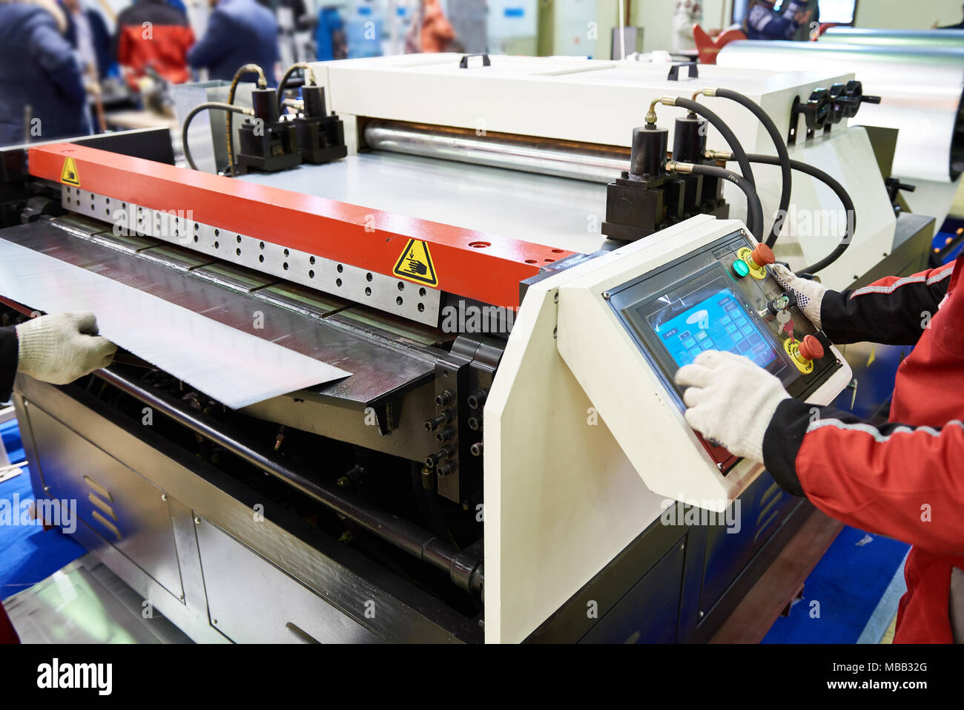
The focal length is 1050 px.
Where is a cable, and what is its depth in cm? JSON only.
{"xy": [776, 145], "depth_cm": 241.6}
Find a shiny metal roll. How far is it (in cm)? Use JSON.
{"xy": [501, 150], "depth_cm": 309.9}
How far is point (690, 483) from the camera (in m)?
2.000
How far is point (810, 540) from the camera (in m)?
3.686
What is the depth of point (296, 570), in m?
2.656
